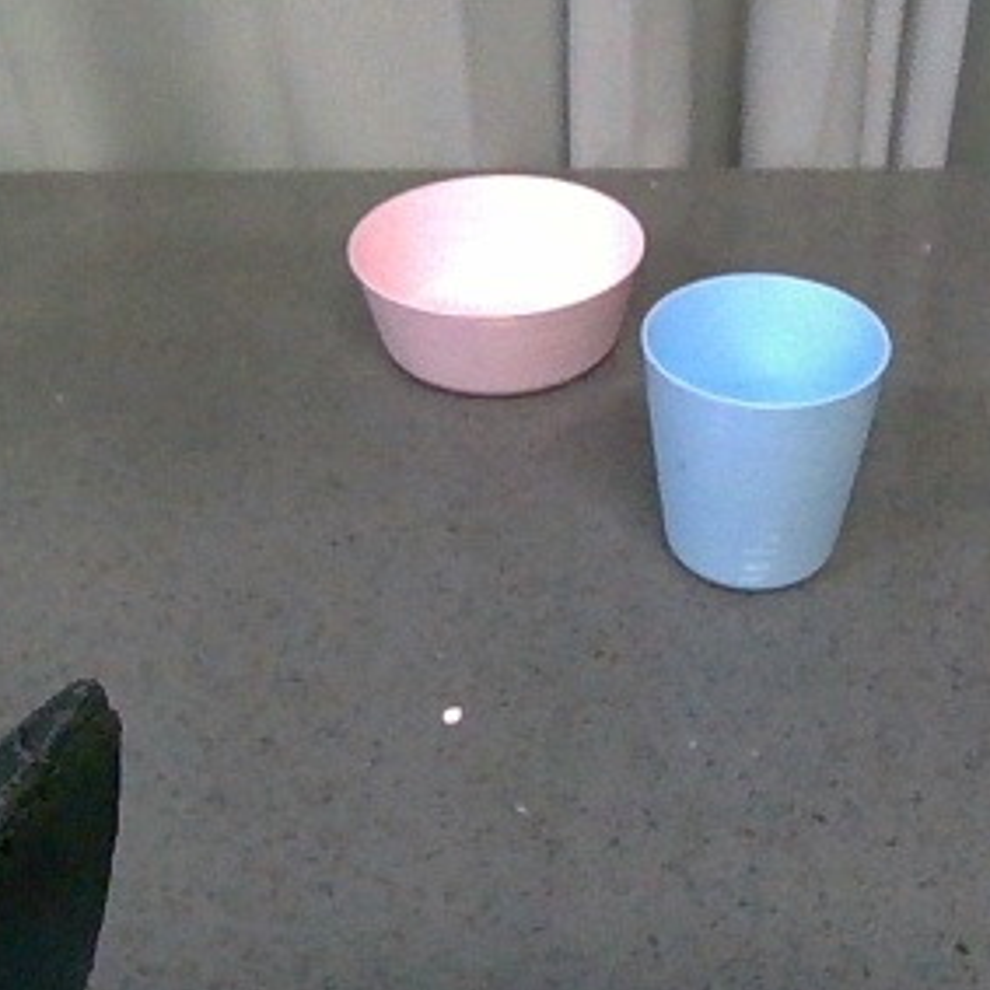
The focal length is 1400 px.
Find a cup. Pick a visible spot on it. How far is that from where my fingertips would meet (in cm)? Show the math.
Where the fingertips would meet: pixel (684, 714), depth ≈ 10.0 cm
Cup: pixel (764, 365), depth ≈ 47.9 cm
Forward = object depth - fingertip depth = 47.9 - 10.0 = 37.9 cm
Right of the fingertips ≈ 5.7 cm
Down from the fingertips ≈ -3.5 cm
Distance = sqrt(forward^2 + right^2 + down^2) = sqrt(37.9^2 + 5.7^2 + (-3.5)^2) = 38.5 cm
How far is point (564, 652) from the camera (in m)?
0.437
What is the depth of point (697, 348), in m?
0.470
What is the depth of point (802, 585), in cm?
46.4
